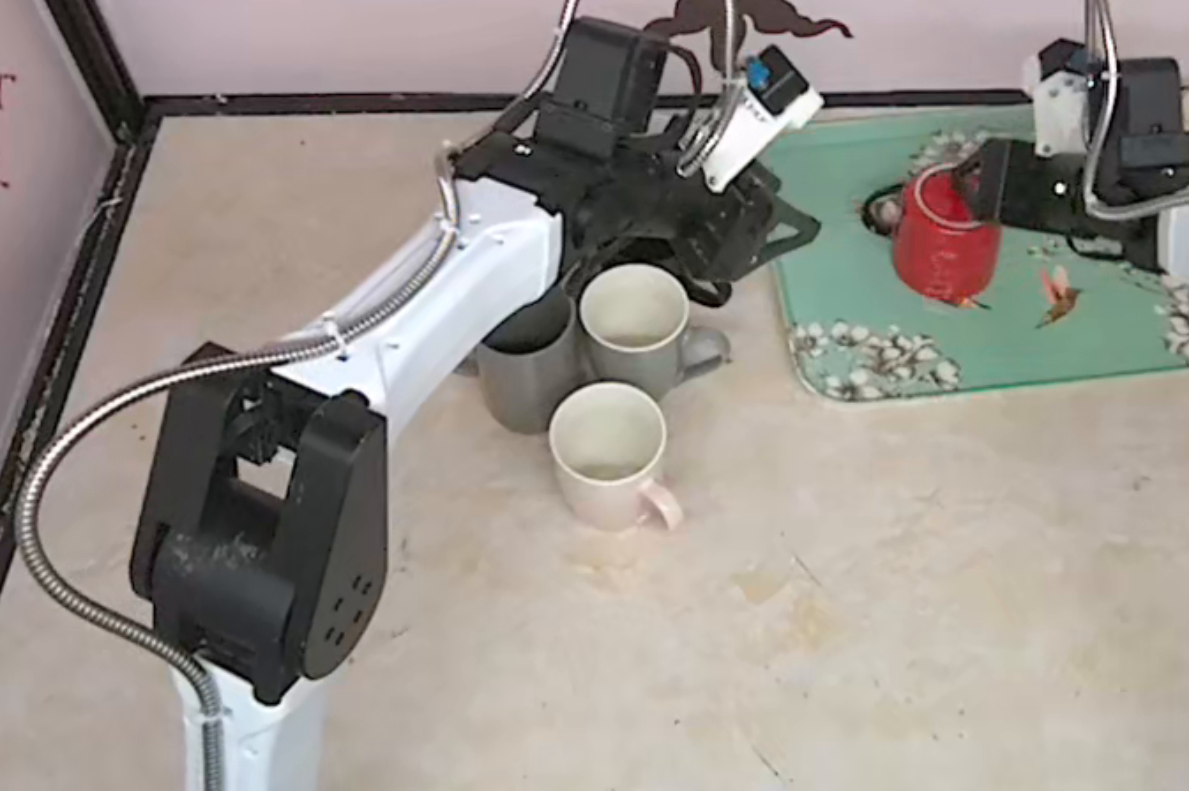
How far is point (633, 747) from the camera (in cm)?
85.8
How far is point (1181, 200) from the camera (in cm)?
77.5
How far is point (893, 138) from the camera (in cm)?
120.8
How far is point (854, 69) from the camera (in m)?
1.245
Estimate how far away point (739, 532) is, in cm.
95.4
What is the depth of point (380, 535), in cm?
55.8
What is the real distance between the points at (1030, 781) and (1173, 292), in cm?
43.6
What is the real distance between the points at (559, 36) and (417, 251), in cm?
18.0
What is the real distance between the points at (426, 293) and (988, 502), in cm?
54.3
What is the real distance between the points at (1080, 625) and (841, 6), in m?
0.594
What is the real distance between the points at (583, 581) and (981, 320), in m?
0.396
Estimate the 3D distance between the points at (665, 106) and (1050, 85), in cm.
35.6
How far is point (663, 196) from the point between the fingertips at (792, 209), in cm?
14.3
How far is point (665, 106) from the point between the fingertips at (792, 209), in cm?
16.9
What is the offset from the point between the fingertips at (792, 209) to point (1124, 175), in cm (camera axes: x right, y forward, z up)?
21.4, -5.9, 2.2
